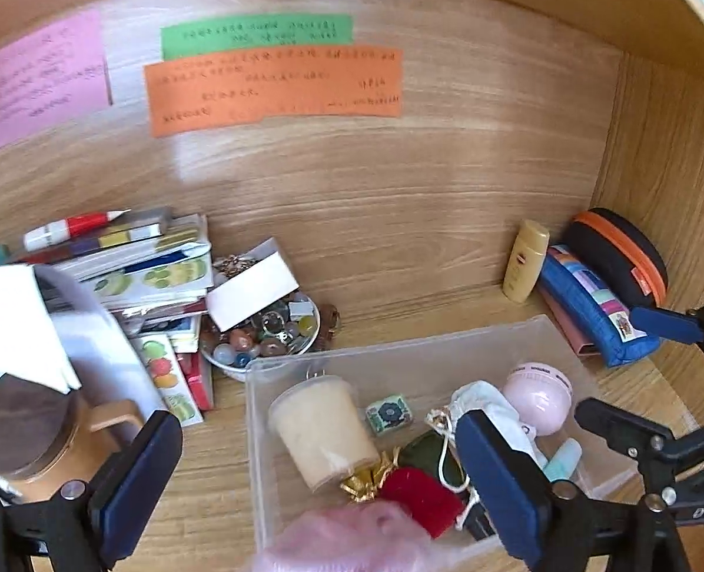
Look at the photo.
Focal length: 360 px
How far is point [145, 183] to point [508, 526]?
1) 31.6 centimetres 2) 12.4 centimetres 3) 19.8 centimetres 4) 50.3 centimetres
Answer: 1
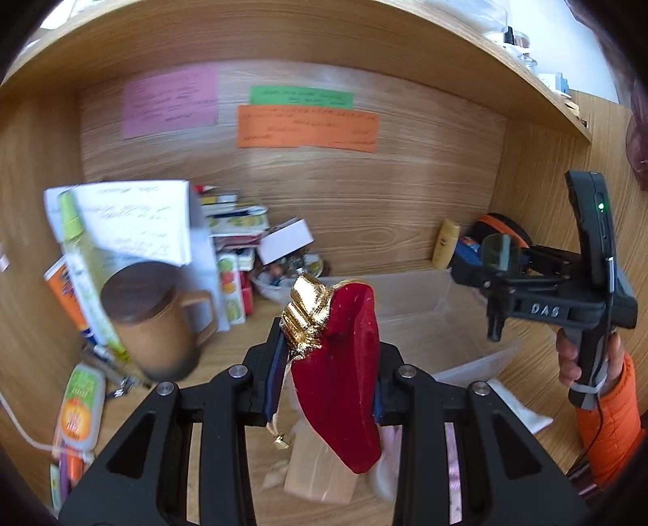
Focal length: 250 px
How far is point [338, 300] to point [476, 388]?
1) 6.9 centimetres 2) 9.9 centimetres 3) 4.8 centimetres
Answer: 1
